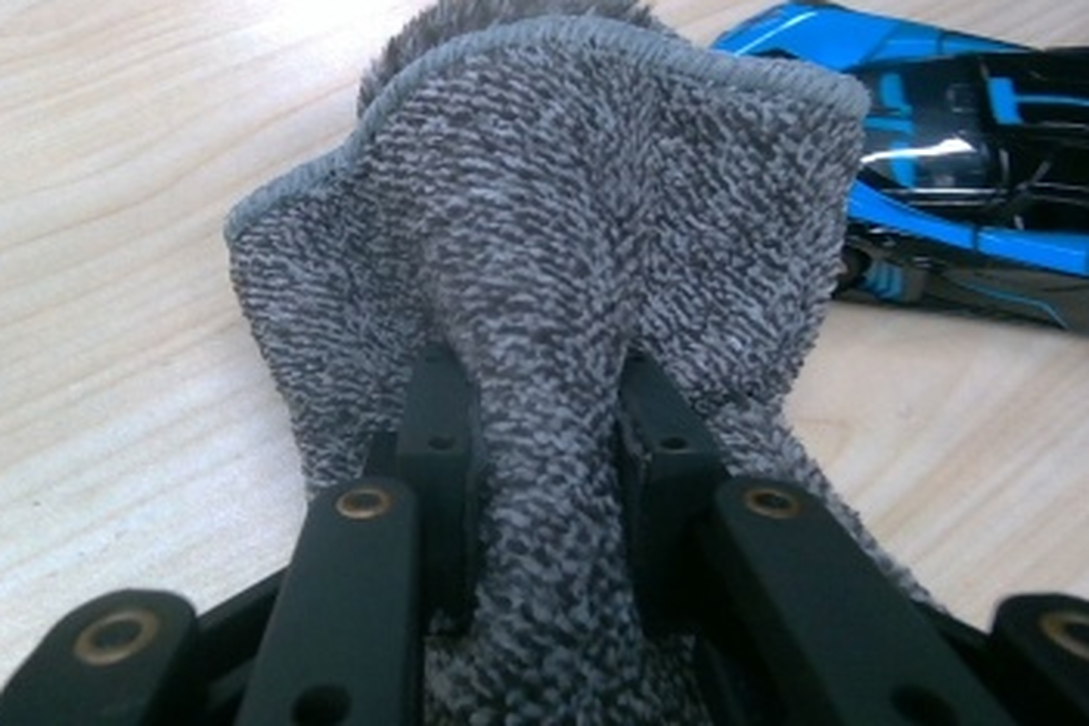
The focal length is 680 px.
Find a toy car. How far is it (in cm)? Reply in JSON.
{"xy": [985, 237], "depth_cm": 13.4}
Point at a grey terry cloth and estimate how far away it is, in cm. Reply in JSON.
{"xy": [572, 206], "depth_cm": 8.3}
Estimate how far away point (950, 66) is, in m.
0.145
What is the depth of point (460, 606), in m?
0.072
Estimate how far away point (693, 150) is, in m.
0.089
